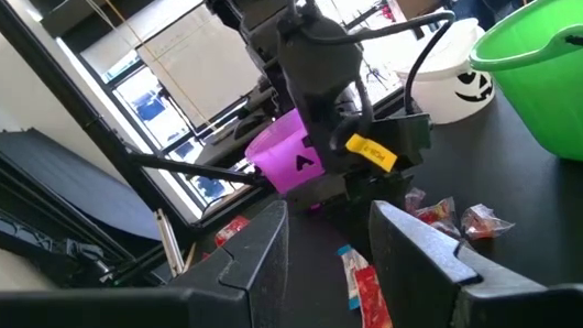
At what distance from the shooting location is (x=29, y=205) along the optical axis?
96.02 inches

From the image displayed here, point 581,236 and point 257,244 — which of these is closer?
point 257,244

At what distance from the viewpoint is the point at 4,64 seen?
10.046 feet

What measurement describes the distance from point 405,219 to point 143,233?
322.5cm

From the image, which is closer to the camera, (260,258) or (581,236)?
(260,258)

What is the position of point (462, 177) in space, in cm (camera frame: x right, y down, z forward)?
(20.7, 1.7, 42.7)

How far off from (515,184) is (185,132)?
11.530 feet

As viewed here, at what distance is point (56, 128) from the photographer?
3.27 meters

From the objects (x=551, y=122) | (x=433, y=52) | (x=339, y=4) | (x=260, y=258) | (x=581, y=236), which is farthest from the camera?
(x=339, y=4)

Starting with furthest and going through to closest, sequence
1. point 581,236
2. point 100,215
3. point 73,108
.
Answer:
1. point 100,215
2. point 73,108
3. point 581,236

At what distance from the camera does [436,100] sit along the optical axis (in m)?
0.55

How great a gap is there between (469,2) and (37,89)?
3557 mm

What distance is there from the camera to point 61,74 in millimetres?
706

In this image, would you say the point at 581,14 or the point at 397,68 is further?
the point at 397,68

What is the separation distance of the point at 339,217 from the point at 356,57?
0.14 m

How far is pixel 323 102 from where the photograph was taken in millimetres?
302

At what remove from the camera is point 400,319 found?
0.08 metres

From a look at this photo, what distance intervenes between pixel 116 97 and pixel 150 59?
70.8 cm

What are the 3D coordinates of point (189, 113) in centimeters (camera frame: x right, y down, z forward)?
(-93.2, -46.1, 327.9)

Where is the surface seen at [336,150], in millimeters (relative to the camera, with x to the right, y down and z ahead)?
(42, -13, 332)

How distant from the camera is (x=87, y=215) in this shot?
8.827 feet

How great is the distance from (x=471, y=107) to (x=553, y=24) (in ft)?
0.67

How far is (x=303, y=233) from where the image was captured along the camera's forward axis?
547 millimetres
